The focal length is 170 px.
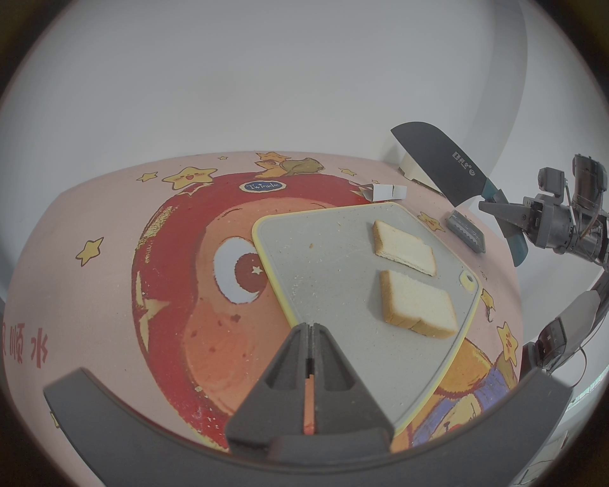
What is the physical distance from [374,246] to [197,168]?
0.290 meters

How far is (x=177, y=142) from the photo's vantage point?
0.769ft

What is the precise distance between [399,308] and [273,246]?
0.357 feet

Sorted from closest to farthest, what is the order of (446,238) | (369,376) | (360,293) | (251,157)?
1. (369,376)
2. (360,293)
3. (446,238)
4. (251,157)

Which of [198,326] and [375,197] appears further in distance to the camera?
[375,197]

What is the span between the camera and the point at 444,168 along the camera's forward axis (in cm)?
18.1

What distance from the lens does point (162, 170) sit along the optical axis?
20.9 cm

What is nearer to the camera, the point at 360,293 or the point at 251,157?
the point at 360,293

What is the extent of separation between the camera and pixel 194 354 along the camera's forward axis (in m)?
0.070

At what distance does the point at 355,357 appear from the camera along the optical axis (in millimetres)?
85

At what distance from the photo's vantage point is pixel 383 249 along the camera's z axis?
154mm

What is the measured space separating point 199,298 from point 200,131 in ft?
1.060

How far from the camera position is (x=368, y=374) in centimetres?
7.8

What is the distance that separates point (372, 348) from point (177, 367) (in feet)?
0.386

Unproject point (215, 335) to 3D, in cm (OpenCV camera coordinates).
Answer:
(-5.3, 5.5, 8.2)

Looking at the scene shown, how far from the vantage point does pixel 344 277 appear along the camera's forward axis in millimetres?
131

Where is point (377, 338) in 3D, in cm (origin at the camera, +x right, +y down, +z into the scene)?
(5.0, 6.6, 9.6)
